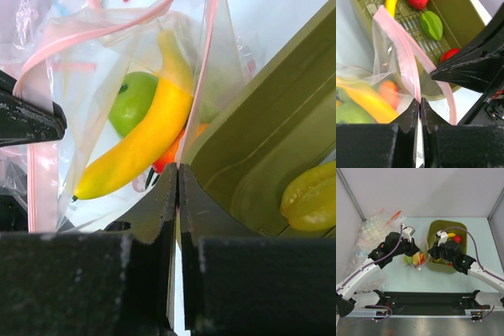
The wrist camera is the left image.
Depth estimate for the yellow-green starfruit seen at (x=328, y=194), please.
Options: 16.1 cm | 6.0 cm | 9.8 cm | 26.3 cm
26.3 cm
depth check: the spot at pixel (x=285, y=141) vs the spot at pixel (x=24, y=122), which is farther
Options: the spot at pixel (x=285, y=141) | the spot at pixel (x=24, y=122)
the spot at pixel (x=285, y=141)
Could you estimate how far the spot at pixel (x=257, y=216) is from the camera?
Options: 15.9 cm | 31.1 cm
31.1 cm
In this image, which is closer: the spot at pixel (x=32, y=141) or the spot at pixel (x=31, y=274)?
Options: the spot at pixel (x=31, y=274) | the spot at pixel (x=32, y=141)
the spot at pixel (x=31, y=274)
